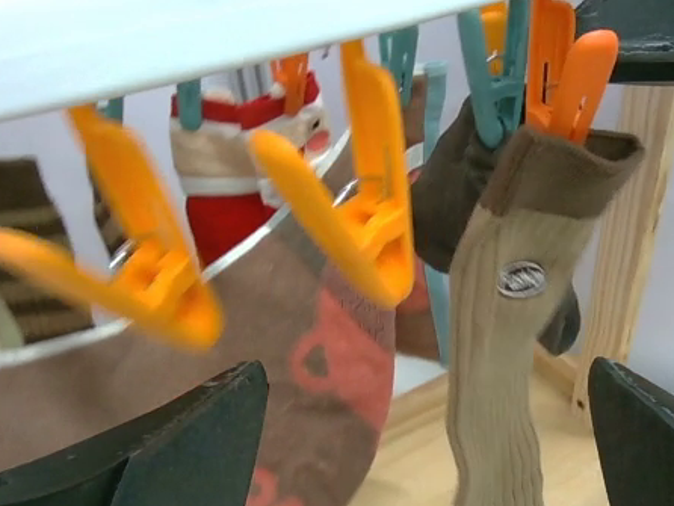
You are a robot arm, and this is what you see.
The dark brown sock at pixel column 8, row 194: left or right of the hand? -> left
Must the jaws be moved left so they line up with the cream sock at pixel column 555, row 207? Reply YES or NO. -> NO
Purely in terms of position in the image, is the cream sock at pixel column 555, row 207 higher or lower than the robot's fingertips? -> higher
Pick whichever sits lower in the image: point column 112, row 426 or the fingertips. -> point column 112, row 426
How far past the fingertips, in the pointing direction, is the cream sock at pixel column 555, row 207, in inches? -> 2.5in
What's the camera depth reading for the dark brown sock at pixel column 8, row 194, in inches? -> 13.0in
